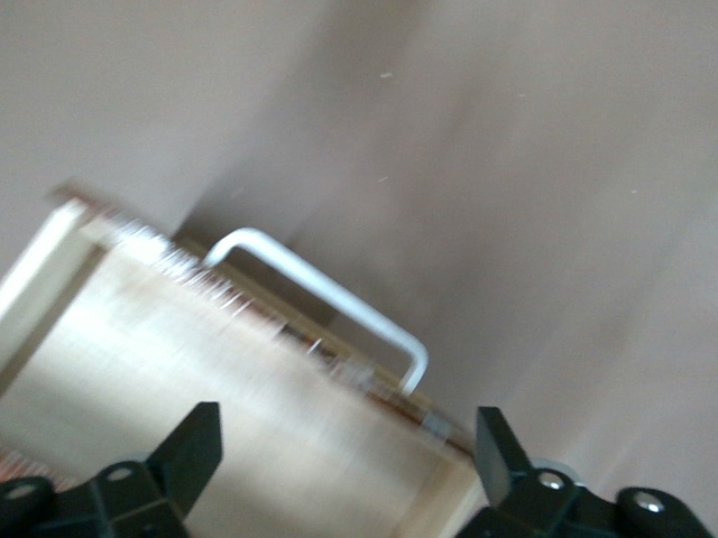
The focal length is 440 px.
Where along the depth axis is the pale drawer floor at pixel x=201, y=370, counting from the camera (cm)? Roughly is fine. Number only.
31

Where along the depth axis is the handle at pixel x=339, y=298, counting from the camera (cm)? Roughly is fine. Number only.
30

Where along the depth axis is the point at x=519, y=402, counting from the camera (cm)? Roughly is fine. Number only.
49

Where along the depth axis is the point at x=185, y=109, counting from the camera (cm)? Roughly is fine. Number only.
41

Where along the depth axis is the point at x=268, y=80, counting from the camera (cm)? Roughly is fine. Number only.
42

